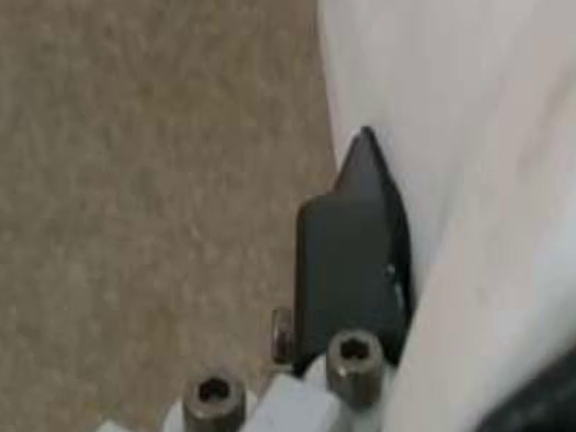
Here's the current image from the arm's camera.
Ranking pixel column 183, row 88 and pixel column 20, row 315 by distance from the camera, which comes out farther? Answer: Between pixel column 20, row 315 and pixel column 183, row 88, the one that lies farther from the camera is pixel column 183, row 88.
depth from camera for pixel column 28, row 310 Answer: From where the picture was taken, pixel column 28, row 310 is about 0.352 m away.
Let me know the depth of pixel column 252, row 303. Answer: Looking through the camera, pixel column 252, row 303 is about 0.403 m away.
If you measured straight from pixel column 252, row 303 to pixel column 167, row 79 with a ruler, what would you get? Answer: In the real scene, pixel column 252, row 303 and pixel column 167, row 79 are separated by 0.107 m, point to point.
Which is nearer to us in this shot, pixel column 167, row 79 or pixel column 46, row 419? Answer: Pixel column 167, row 79 and pixel column 46, row 419 differ in depth, and the closer of them is pixel column 46, row 419.
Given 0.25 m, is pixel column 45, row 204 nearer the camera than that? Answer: nope
